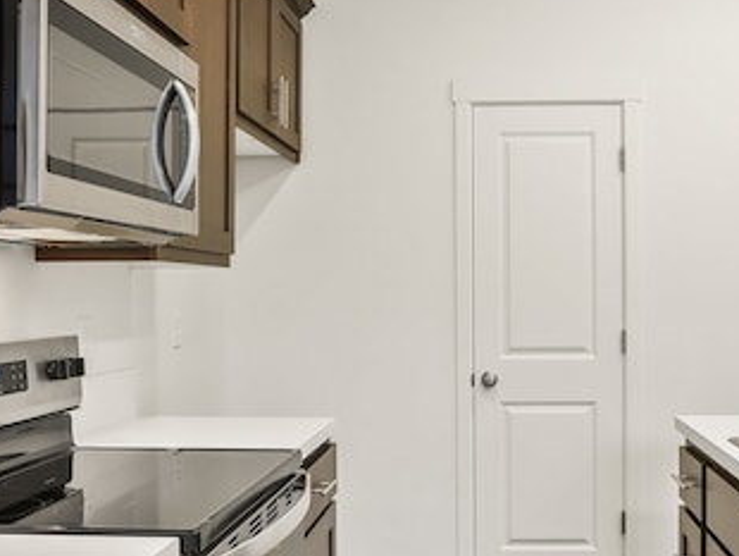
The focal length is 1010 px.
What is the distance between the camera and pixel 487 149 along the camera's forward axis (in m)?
3.97

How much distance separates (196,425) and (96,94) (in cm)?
142

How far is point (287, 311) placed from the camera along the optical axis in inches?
160

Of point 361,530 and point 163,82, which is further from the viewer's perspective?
point 361,530

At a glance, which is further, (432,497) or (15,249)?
(432,497)

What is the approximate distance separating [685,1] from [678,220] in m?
0.87

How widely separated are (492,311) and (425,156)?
0.67 meters

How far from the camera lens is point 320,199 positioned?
404cm

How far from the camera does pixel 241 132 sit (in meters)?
3.25

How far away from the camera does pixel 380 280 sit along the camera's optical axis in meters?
4.03

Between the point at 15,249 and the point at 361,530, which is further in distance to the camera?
the point at 361,530

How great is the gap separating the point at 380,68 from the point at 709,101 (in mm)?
1318

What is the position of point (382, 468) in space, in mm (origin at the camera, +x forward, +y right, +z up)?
(4044, 58, -763)

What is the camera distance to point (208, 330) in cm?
388

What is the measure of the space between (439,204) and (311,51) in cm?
80

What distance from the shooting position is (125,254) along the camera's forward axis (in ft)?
8.09

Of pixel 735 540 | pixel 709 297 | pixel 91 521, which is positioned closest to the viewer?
pixel 91 521

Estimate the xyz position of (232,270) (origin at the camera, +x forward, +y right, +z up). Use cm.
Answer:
(409, -54, 3)

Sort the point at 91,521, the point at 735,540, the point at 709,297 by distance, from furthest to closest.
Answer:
the point at 709,297
the point at 735,540
the point at 91,521

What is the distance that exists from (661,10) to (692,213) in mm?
817

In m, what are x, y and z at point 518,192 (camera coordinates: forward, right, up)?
(3.96, 0.60, 0.34)

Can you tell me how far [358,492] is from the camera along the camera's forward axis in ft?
13.3

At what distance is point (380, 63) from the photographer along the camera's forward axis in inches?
159
